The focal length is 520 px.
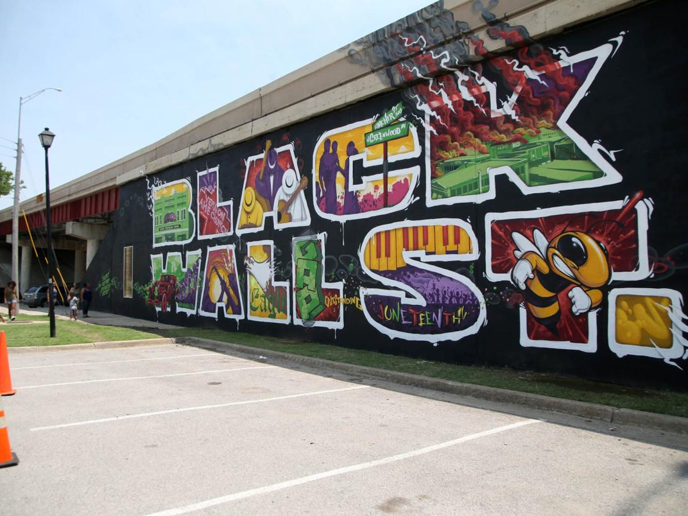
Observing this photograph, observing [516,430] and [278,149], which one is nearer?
[516,430]

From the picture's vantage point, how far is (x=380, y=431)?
6.12 meters

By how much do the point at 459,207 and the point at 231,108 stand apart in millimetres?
10846

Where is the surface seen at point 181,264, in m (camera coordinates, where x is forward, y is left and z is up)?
(21.26, 6.63, -0.28)

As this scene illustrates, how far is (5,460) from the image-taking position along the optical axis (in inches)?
184

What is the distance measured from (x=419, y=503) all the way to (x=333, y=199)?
10928 mm

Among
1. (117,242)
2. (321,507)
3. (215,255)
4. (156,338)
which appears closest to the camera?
(321,507)

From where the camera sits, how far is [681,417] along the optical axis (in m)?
6.40

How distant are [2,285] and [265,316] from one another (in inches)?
1695

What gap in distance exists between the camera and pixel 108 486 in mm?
4250

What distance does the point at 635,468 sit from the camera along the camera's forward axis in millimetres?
4960

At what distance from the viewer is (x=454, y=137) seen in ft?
37.3

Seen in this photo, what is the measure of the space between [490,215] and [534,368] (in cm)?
306

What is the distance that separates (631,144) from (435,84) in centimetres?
463

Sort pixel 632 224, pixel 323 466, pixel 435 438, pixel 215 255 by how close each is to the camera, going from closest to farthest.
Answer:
pixel 323 466 → pixel 435 438 → pixel 632 224 → pixel 215 255

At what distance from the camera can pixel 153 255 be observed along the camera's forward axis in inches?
917

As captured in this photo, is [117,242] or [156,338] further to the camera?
[117,242]

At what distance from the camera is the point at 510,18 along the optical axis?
33.6 ft

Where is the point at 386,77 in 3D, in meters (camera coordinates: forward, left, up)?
(12.75, -1.02, 4.39)

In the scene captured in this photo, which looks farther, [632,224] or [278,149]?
[278,149]

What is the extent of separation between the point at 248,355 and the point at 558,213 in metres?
7.95

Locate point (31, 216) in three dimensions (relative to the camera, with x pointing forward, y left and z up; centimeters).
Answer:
(4070, 2458, 325)

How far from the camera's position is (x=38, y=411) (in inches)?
270
